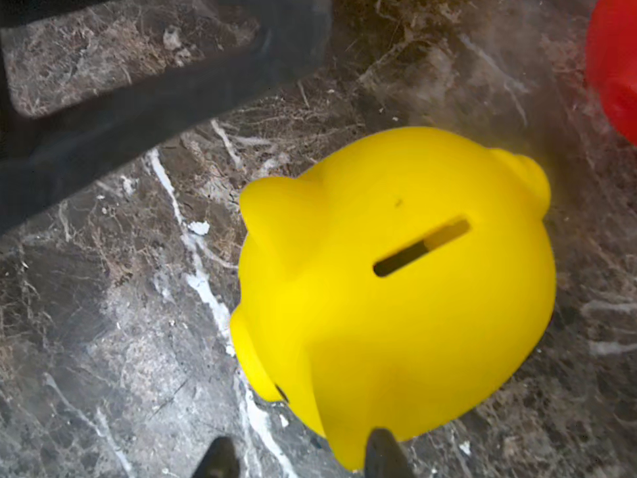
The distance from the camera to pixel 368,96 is 9.7 inches.
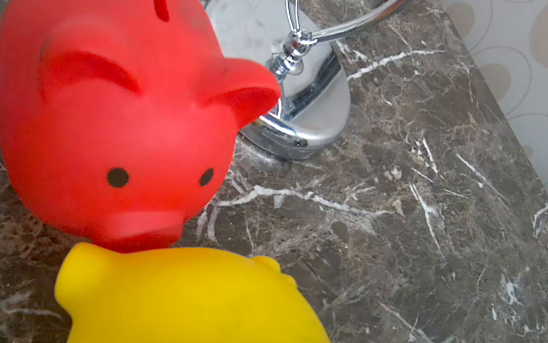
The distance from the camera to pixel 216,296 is 4.0 inches.
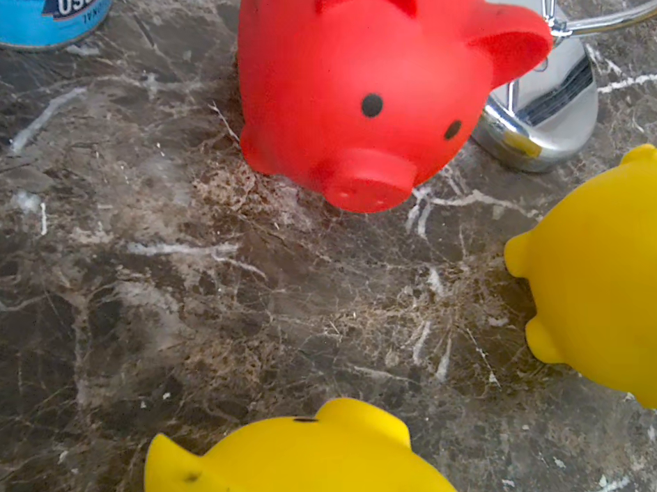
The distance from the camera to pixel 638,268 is 8.8 inches.
